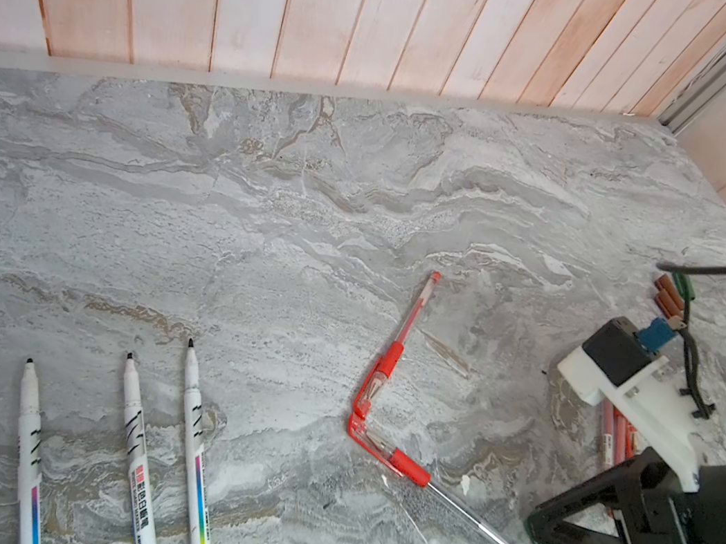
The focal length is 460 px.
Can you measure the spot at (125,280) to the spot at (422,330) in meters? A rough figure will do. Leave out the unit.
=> 0.22
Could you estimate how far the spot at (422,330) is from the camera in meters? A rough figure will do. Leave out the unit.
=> 0.38
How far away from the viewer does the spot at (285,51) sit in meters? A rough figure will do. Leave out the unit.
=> 0.49
